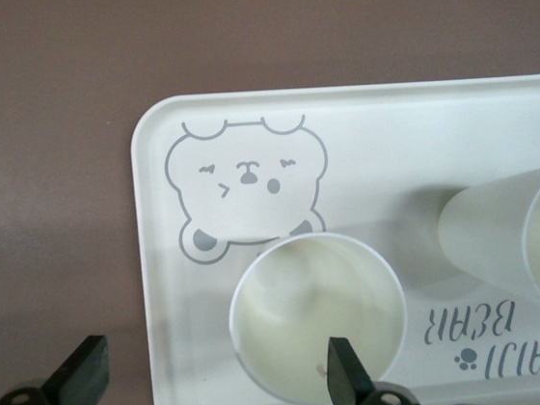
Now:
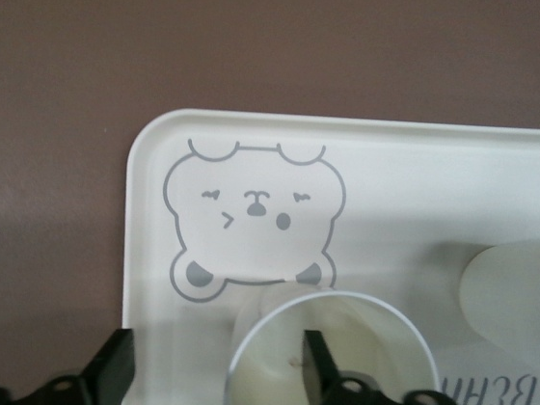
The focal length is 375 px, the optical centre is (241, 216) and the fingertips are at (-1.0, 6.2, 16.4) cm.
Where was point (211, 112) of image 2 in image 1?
[199, 96]
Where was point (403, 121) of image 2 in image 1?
[373, 84]
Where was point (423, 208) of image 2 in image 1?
[399, 161]
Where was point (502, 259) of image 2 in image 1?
[476, 199]
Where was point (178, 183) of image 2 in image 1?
[177, 162]
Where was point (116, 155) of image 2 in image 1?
[120, 144]
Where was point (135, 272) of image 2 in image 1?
[149, 243]
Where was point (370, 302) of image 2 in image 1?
[350, 245]
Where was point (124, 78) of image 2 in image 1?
[120, 75]
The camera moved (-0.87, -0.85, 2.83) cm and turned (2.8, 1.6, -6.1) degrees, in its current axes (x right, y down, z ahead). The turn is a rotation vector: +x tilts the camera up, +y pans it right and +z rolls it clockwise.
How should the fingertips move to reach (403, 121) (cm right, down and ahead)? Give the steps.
Same point in image 1: (373, 84)
Lens distortion: small
Corrected for the turn = (373, 84) rotated by (-2.8, -1.6, 6.1) degrees = (371, 119)
Disparity in x = 371 - 403 = -32 px
Pixels from centre = 371 - 241 = 130 px
Depth = (focal length * move right - pixels from centre * move ahead) / disparity = (375 * (-0.87) - 130 * 2.83) / (-32) = (-326.25 - 367.9) / (-32) = -694.15 / (-32) = 21.7 cm
Right of the camera = (x - centre x) * depth / focal length = (403 - 241) * 21.7 / 375 = 9.4 cm
Down from the camera = (y - centre y) * depth / focal length = (121 - 216) * 21.7 / 375 = -5.5 cm
Offset = (right, down, depth) - fingertips = (9.4, -5.5, 21.7) - (-1.0, 6.2, 16.4) = (10.4, -11.7, 5.3) cm
Would the fingertips close on that exact spot? no
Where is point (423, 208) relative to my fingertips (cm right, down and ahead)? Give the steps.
Same point in image 1: (399, 161)
Lens distortion: small
Corrected for the turn = (399, 161) rotated by (-2.8, -1.6, 6.1) degrees = (390, 196)
Disparity in x = 390 - 423 = -33 px
Pixels from centre = 390 - 241 = 149 px
Depth = (focal length * move right - pixels from centre * move ahead) / disparity = (375 * (-0.87) - 149 * 2.83) / (-33) = (-326.25 - 421.67) / (-33) = -747.92 / (-33) = 22.7 cm
Right of the camera = (x - centre x) * depth / focal length = (423 - 241) * 22.7 / 375 = 11.0 cm
Down from the camera = (y - centre y) * depth / focal length = (208 - 216) * 22.7 / 375 = -0.5 cm
Offset = (right, down, depth) - fingertips = (11.0, -0.5, 22.7) - (-1.0, 6.2, 16.4) = (12.0, -6.7, 6.3) cm
Would the fingertips close on that exact spot? no
